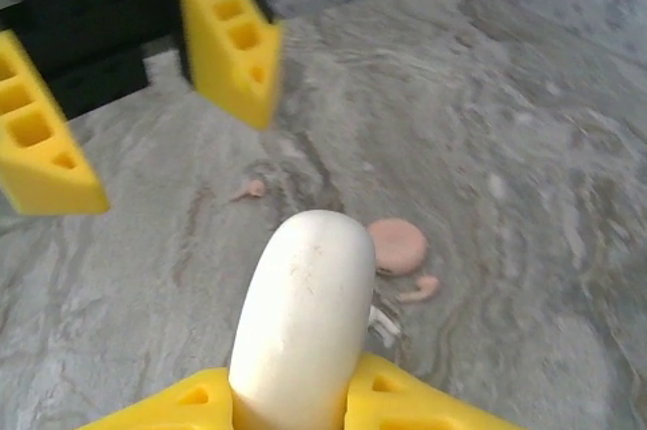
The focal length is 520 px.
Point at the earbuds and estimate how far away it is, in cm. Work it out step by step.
Pixel: (423, 287)
Edge pixels: (408, 302), (435, 277)
Span in pixels = √((435 - 408)² + (302 - 277)²) = 37 px
True span ≈ 2.6 cm
Distance = focal length · true span / span in pixels = 520 · 2.6 / 37 = 36.5 cm
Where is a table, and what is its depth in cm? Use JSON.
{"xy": [600, 277], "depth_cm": 37.0}
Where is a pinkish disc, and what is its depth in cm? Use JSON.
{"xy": [397, 245], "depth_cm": 38.8}
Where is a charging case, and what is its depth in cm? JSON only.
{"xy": [302, 305], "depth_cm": 8.0}
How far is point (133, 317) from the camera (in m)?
0.392
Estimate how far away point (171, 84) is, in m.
0.654
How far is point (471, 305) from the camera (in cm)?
36.5
